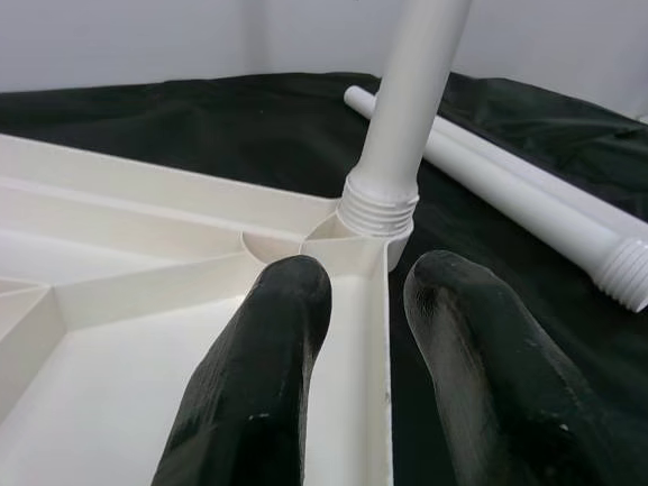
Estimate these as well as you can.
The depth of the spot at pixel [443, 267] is 3.4 inches.
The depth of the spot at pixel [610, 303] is 12.9 inches.
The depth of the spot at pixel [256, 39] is 20.8 inches.
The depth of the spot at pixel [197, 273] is 10.0 inches.
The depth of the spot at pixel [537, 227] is 14.7 inches.
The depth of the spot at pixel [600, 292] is 13.2 inches.
